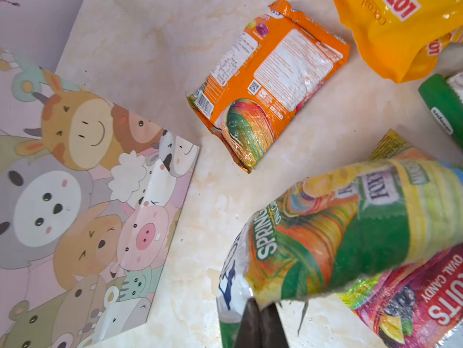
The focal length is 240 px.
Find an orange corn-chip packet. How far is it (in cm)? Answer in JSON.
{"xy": [280, 61], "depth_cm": 24.1}
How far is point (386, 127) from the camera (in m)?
0.217
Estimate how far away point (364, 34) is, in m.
0.189
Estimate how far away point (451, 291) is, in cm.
14.9
